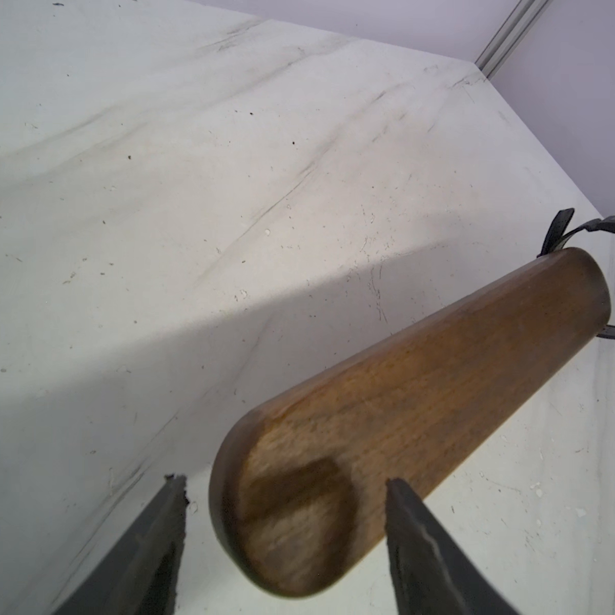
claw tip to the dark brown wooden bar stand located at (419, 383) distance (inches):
2.4
